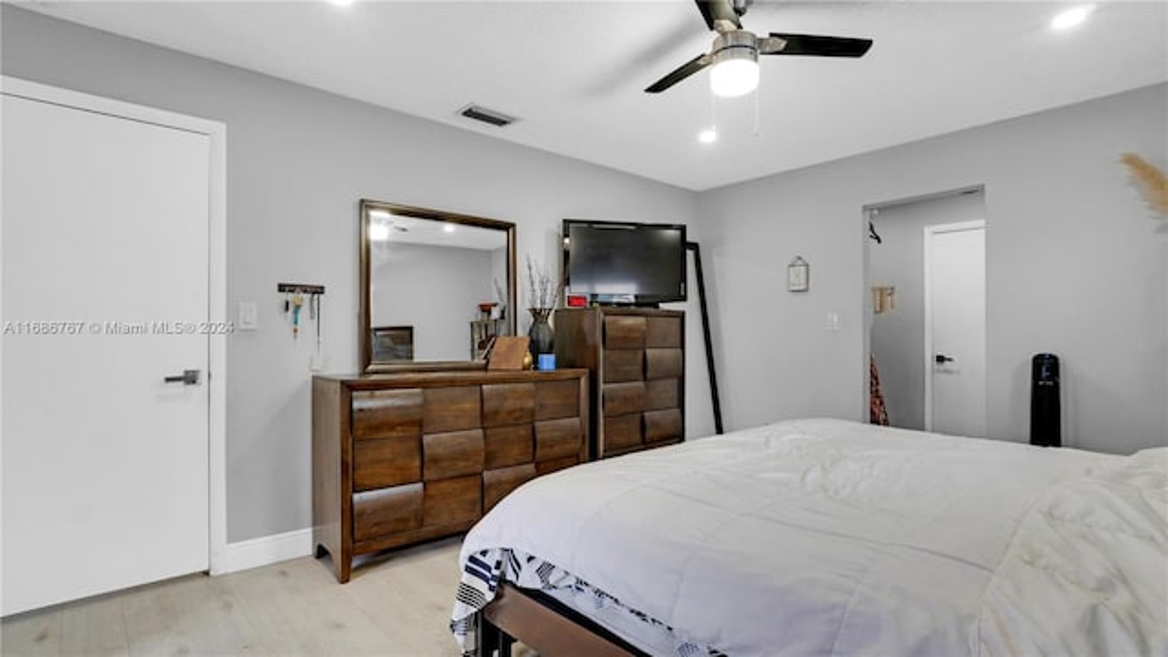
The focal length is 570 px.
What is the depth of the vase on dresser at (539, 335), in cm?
350.8
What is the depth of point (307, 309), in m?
2.878
